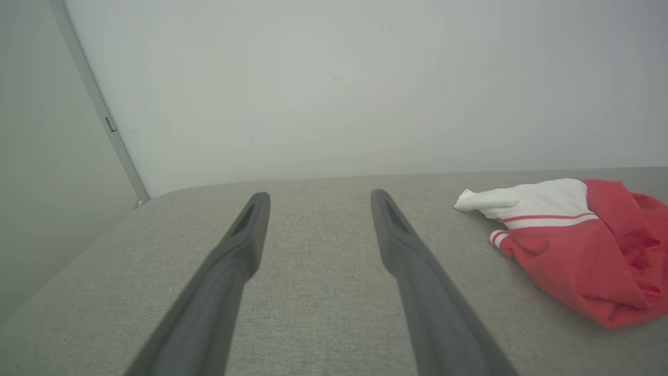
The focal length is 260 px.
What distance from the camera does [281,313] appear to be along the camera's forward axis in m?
0.230

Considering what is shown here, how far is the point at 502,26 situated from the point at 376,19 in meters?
0.257

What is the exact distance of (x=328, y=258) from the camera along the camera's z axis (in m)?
0.283

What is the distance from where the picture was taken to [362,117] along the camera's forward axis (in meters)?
0.593

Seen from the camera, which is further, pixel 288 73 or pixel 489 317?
pixel 288 73

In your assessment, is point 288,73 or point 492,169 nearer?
point 288,73

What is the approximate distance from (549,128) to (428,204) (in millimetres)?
463

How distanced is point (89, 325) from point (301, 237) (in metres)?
0.226

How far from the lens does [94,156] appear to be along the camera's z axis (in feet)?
1.847

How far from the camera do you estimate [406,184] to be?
0.437 metres

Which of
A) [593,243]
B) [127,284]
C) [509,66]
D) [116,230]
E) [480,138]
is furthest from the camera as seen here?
[480,138]

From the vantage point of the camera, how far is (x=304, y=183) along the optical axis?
18.52 inches

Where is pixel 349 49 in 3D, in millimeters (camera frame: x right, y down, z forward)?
(36, -272, 533)

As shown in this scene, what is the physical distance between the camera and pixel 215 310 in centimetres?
6.2

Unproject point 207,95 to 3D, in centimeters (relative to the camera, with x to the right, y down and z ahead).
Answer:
(-28.7, -19.3, 58.4)

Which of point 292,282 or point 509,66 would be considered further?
point 509,66

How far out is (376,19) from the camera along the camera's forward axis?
0.506 m

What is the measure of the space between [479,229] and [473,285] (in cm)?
9.2

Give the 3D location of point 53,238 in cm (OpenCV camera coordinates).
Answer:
(-54.4, 11.6, 46.9)

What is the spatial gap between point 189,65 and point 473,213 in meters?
0.623

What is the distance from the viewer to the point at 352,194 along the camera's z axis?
1.353 ft

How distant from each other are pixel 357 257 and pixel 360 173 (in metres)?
0.388

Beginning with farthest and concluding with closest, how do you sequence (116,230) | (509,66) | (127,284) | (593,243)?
(509,66), (116,230), (127,284), (593,243)
